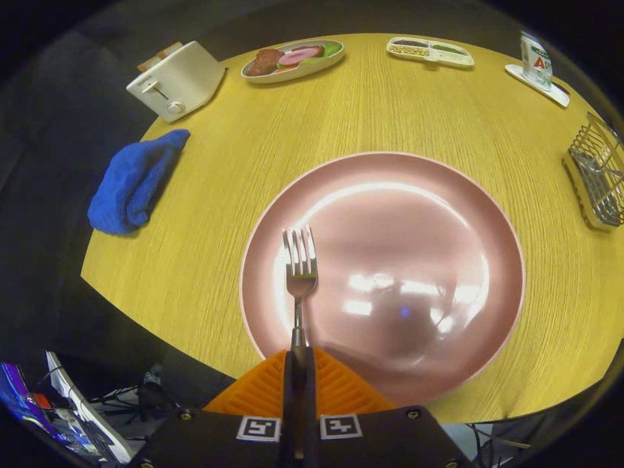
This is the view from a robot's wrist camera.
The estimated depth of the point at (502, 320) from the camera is 11.2 cm.
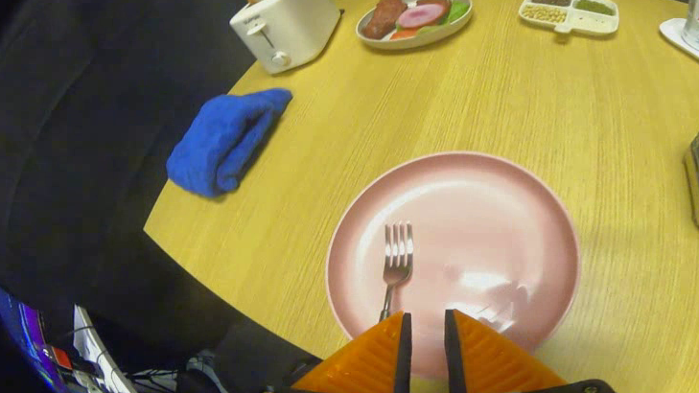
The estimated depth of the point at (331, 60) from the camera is 47.6 cm.
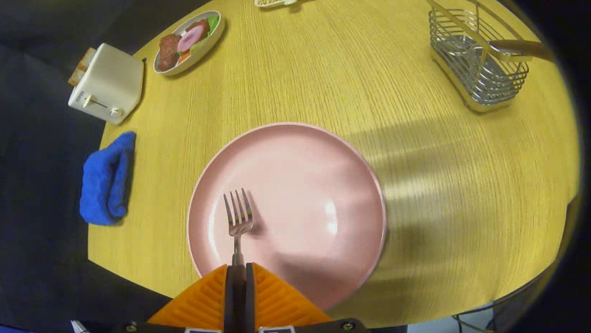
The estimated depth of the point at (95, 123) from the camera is 69.6 cm.
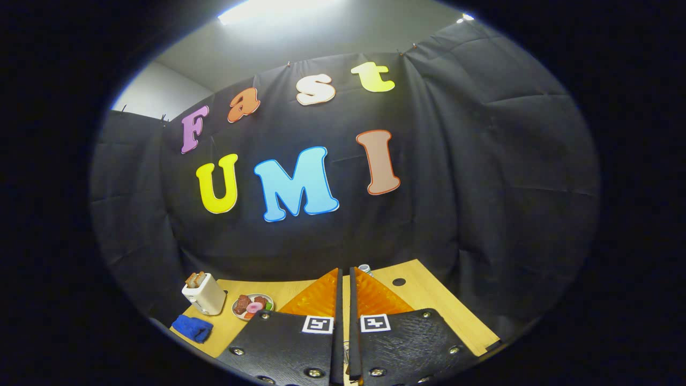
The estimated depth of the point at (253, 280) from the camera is 75.9 cm.
